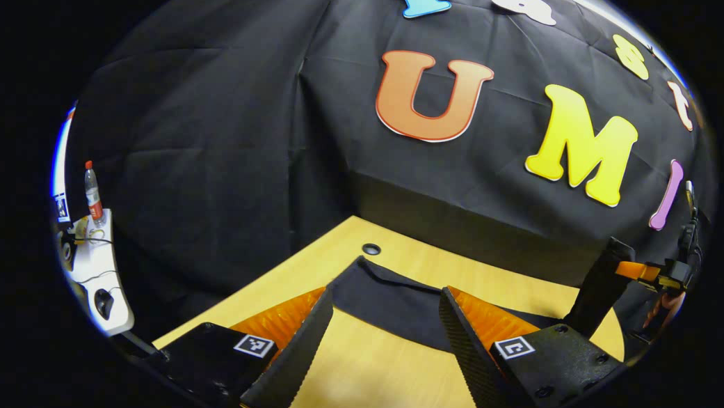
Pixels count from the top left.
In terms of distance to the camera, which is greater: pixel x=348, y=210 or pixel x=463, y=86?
That would be pixel x=348, y=210.
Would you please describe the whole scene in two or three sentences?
A gripper with black and orange fingers reaches over a light wooden table with a strip of dark cloth on it. Behind the table hangs a large black fabric backdrop decorated with colourful letters, including an orange U and a yellow M. At the far left, a bottle with a red cap and a dark computer mouse sit on a white surface.
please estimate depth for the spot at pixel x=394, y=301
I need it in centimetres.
It's 42.7 cm away.
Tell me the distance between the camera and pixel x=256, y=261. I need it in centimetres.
I'd say 76.8 cm.
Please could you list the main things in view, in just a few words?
Gripper fingers, wooden table, dark cloth, black backdrop, colourful letters, bottle, computer mouse.
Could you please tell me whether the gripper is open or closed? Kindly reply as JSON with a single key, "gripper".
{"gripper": "open"}
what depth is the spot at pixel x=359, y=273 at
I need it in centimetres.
Close to 49.4 cm.
